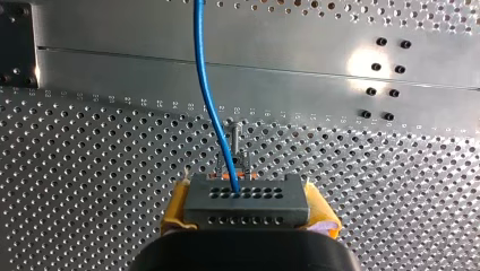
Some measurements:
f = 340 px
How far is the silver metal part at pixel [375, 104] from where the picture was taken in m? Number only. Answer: 0.439
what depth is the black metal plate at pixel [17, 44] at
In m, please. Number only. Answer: 0.408
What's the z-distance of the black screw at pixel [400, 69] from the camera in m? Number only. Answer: 0.422
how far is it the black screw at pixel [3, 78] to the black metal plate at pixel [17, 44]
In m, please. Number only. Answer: 0.047
